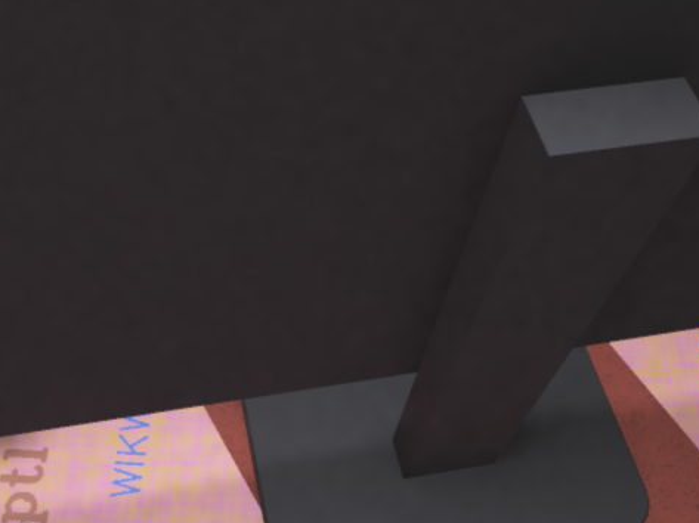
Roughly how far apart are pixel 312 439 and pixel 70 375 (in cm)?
17.6

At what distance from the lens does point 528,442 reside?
19.94 inches

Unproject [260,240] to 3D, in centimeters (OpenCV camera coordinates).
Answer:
(-3.2, -0.8, 31.0)

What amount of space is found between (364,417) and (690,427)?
0.661 feet

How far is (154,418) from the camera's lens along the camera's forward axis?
499mm

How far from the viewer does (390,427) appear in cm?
50.2

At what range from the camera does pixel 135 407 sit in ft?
1.293

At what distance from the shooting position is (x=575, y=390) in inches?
20.87

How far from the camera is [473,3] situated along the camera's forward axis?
245 mm

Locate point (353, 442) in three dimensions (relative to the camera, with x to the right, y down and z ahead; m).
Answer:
(0.003, 0.106, 0.494)

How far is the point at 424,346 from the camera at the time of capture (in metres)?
0.411

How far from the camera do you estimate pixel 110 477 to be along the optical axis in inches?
18.69

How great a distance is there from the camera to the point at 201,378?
0.386 meters

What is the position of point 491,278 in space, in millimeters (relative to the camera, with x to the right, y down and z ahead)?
(52, 7, 321)
